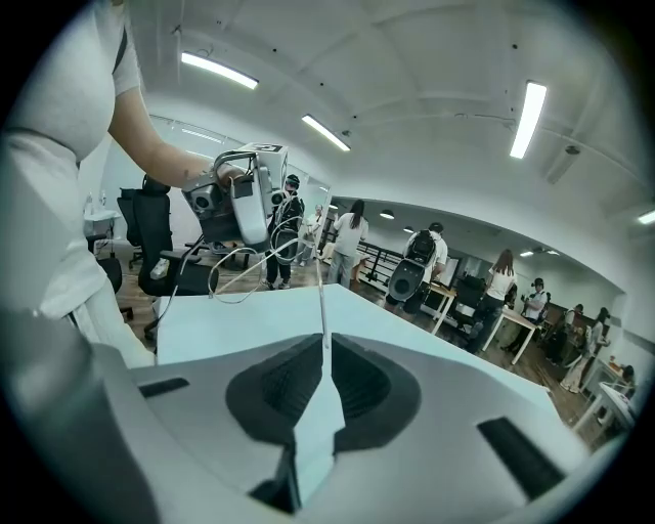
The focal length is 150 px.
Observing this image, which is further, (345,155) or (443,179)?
(345,155)

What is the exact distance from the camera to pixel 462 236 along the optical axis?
3774 millimetres

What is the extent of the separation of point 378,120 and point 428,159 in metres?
1.369

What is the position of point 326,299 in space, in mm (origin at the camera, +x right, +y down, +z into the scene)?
(3, 173, 661)

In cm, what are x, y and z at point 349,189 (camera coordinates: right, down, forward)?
(67.8, -203.9, 427.0)

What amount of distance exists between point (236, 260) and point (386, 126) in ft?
14.284

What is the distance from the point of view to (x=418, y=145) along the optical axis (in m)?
2.770

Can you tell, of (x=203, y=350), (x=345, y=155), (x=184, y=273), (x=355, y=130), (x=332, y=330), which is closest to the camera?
(x=203, y=350)

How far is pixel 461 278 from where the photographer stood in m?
2.054

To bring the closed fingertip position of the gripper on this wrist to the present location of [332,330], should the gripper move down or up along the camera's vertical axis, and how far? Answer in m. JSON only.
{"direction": "down", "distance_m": 0.154}

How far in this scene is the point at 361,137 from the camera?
3.324 metres

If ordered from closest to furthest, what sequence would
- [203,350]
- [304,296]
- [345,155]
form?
[203,350] → [304,296] → [345,155]

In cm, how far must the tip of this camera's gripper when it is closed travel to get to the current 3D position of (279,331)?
32.4

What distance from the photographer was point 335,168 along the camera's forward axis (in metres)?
4.416

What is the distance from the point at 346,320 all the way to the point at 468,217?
131.39 inches

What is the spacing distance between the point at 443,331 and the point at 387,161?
3910 mm

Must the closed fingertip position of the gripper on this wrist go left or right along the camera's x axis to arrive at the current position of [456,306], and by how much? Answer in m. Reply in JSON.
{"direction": "right", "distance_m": 2.104}

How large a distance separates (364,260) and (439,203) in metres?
1.983

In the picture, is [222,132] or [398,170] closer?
[222,132]

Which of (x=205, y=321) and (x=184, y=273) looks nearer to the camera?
(x=205, y=321)

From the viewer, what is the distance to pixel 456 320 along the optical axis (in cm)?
191.7

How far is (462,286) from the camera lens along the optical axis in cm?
201.3

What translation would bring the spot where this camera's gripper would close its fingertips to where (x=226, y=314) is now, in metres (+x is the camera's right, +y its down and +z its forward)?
(-0.261, 0.096, 0.256)

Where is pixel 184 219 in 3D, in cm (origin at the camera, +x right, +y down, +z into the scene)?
(-277.1, -78.5, 235.5)

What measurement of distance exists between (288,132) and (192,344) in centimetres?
448.8

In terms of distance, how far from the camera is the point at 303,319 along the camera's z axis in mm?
465

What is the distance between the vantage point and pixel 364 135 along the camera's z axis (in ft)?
10.535
